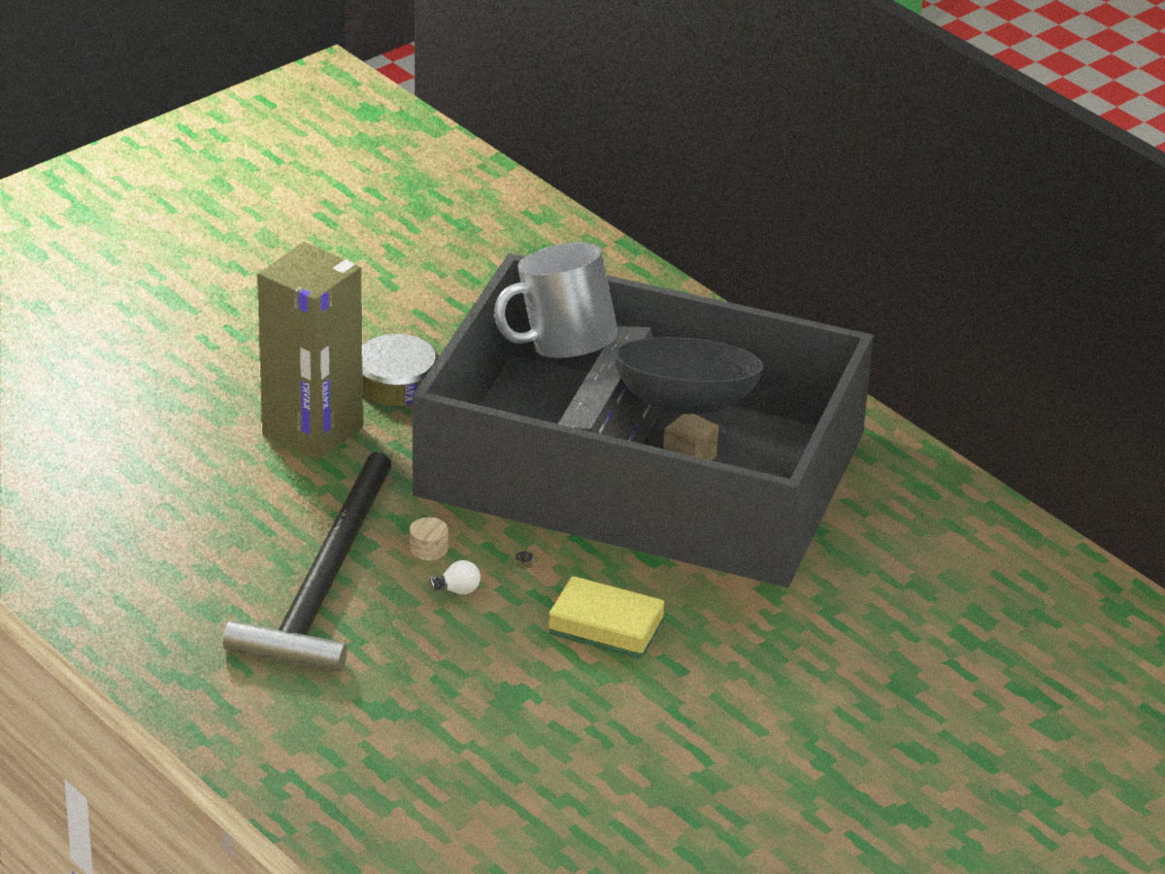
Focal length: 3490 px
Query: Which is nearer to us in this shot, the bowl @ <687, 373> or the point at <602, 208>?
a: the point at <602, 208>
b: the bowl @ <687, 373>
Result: b: the bowl @ <687, 373>
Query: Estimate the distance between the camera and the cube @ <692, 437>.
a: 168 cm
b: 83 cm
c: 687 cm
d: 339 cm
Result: d: 339 cm
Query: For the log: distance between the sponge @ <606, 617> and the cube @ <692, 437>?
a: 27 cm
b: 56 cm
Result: a: 27 cm
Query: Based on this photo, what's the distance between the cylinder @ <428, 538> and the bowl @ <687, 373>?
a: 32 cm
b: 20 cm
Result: a: 32 cm
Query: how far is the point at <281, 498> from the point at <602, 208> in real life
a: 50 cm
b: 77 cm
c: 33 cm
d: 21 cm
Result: b: 77 cm
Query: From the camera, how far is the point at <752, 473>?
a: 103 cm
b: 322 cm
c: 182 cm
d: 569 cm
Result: b: 322 cm
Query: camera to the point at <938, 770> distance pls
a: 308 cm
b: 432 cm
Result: a: 308 cm
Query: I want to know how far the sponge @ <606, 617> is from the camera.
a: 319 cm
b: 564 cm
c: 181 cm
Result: a: 319 cm
